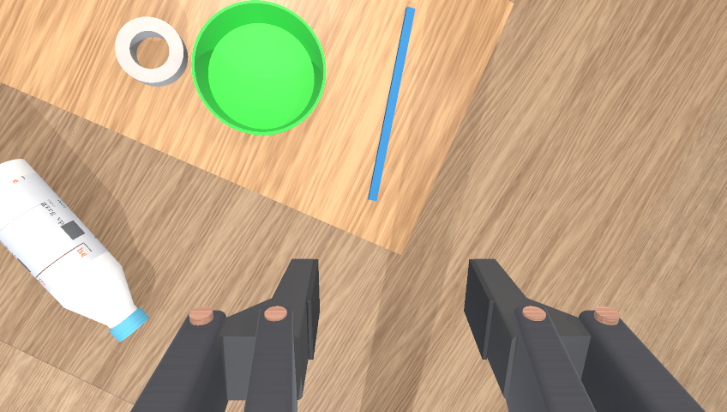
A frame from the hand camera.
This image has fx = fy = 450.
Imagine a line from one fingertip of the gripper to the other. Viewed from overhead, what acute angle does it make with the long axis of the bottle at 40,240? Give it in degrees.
52°.

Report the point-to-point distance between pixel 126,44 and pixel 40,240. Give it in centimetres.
17.5 cm.

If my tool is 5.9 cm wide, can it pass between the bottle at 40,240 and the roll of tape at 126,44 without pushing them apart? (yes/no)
Yes.

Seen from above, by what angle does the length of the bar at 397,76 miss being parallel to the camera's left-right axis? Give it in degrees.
79°.

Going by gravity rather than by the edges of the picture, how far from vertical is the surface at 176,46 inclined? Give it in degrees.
90°.

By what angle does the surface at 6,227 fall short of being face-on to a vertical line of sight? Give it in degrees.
14°.

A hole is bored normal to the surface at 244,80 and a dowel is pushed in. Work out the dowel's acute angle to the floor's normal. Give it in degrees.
0°.

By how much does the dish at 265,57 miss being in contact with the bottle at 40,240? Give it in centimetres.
14.5 cm.

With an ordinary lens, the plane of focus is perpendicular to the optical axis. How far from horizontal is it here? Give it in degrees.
11°.

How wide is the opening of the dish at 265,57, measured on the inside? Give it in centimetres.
10.8 cm.

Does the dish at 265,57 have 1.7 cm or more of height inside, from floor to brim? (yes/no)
Yes.

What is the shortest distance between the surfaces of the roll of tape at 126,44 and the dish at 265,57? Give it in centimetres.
1.2 cm.

